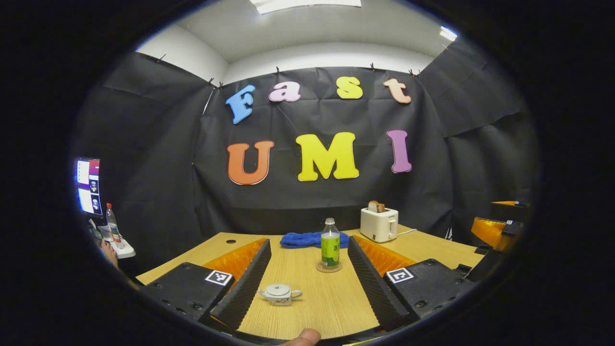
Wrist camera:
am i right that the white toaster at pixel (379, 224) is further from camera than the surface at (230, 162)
No
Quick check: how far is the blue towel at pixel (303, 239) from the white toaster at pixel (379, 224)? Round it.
35 centimeters
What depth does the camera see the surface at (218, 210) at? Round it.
83 centimeters
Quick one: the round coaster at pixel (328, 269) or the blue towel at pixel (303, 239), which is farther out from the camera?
The blue towel
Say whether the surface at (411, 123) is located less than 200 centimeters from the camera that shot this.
Yes
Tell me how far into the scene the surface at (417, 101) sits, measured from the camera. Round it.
79 centimeters
